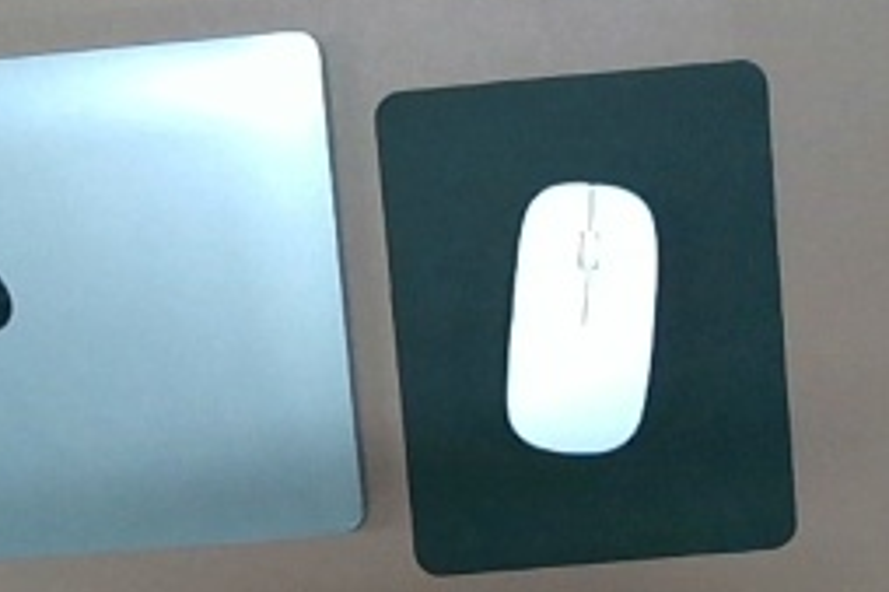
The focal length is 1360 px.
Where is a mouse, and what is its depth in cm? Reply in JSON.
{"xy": [579, 320], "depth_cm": 55.2}
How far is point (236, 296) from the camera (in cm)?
56.4
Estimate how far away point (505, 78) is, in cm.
56.5
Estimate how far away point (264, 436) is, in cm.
57.0
